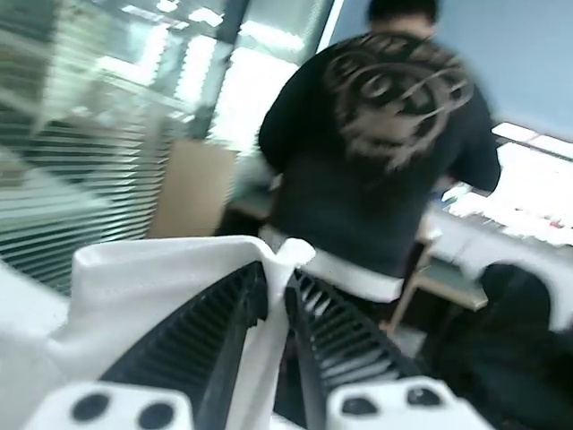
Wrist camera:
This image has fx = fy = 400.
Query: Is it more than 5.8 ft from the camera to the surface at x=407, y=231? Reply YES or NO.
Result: NO
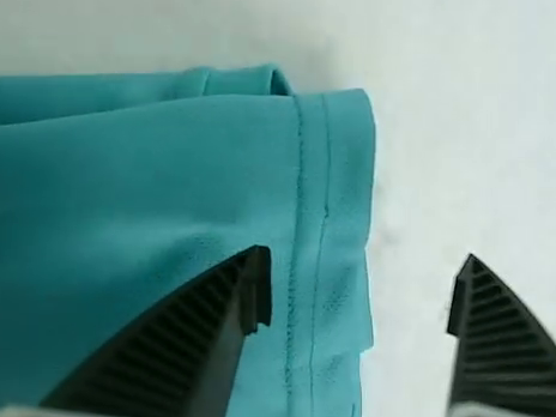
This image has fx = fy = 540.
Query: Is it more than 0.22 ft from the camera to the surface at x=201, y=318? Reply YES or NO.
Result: YES
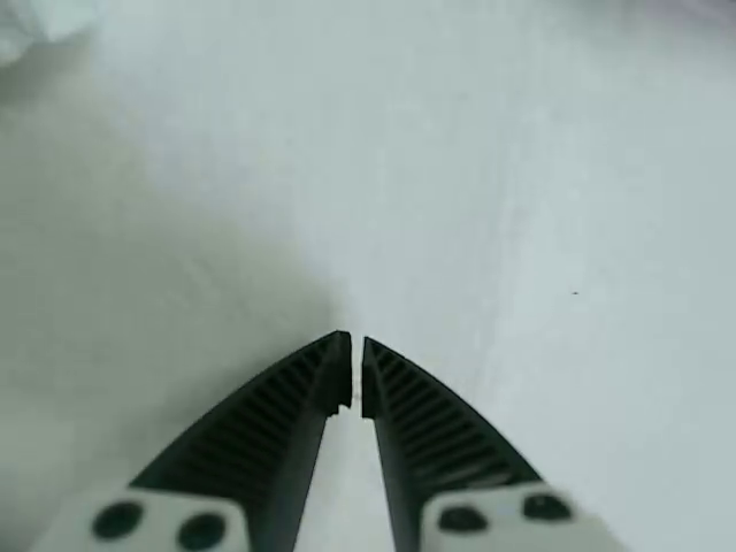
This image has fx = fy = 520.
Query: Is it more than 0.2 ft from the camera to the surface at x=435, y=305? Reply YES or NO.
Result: YES
